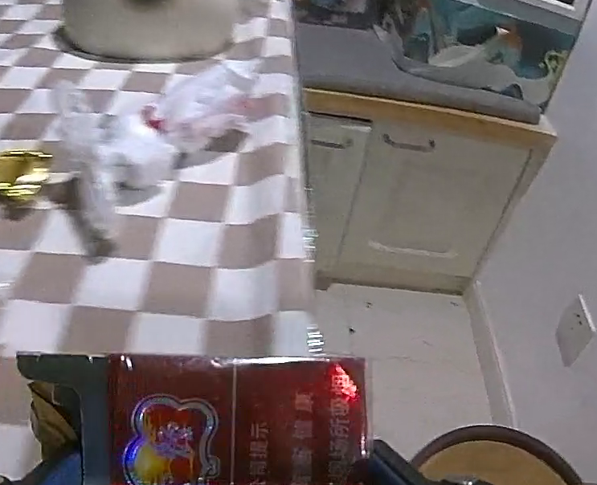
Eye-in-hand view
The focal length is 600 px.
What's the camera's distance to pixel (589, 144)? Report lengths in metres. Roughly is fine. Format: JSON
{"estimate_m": 0.99}
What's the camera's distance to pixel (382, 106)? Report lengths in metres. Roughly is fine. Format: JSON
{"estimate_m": 1.07}
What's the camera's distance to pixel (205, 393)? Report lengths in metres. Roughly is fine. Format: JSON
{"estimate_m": 0.13}
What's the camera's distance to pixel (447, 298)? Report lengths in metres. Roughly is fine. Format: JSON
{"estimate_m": 1.45}
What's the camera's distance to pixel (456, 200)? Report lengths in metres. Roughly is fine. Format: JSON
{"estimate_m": 1.25}
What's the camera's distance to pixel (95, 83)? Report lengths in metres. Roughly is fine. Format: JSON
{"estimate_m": 0.50}
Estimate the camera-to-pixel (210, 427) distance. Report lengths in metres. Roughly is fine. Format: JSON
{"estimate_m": 0.13}
